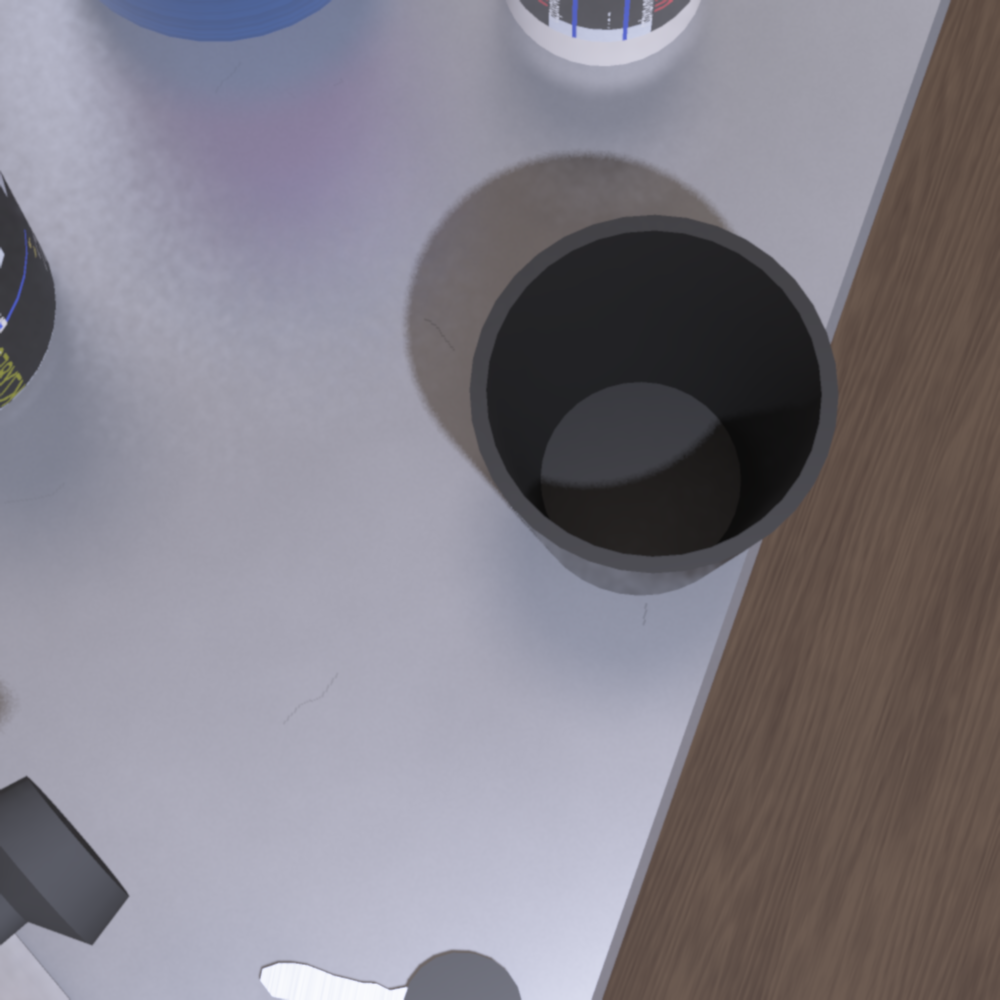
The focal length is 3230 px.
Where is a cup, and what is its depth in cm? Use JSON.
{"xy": [653, 399], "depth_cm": 66.1}
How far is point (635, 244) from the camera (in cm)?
59.5
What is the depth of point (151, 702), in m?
0.653
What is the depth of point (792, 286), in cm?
58.8
